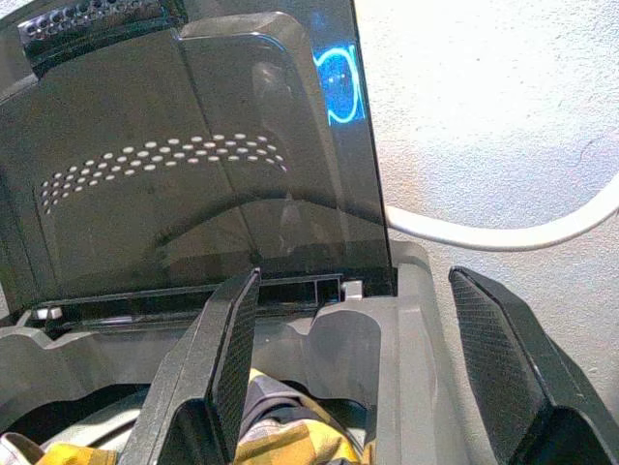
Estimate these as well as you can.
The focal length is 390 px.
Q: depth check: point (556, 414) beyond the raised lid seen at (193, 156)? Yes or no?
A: no
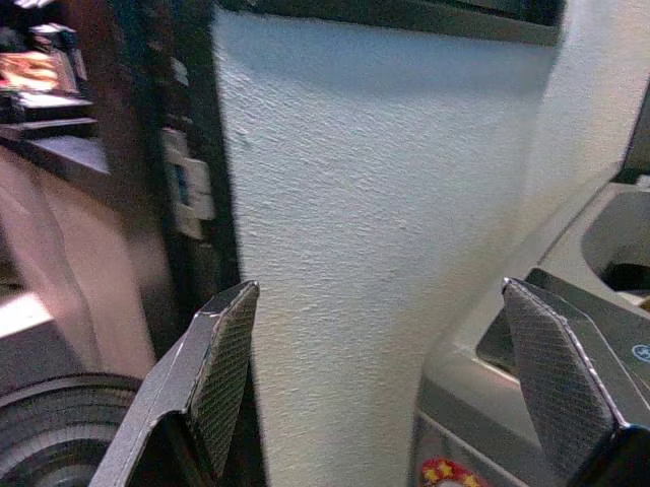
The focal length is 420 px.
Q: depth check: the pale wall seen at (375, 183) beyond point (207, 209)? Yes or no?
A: yes
